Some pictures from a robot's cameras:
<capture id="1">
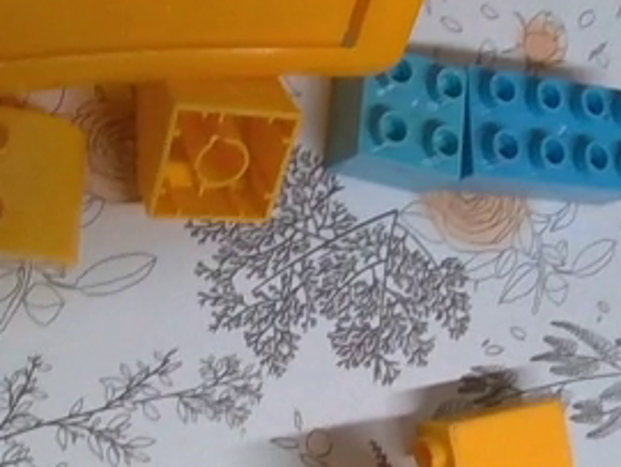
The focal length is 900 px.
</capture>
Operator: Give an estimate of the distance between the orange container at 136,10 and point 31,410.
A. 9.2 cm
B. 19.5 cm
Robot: A.
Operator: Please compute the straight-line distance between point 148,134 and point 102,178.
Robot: 1.6 cm
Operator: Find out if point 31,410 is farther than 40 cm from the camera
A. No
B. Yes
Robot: A.
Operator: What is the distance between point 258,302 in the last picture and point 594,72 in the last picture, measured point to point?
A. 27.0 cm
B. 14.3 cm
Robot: B.
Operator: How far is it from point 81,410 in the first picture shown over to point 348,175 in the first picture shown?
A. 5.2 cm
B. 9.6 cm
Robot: B.
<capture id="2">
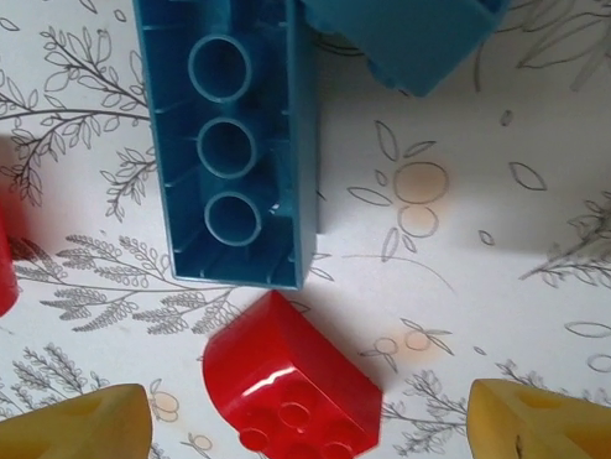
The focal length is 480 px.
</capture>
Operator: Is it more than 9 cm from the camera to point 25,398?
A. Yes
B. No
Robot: A.
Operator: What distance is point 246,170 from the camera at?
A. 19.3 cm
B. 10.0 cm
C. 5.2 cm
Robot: B.
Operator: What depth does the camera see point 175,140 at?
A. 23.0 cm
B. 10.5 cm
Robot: B.
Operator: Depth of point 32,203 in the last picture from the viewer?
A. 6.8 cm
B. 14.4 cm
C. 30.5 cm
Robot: B.
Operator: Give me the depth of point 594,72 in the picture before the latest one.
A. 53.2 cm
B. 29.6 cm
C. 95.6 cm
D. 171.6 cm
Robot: B.
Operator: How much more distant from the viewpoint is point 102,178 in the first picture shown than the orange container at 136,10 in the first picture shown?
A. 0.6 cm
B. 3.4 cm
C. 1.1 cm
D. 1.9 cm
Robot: B.
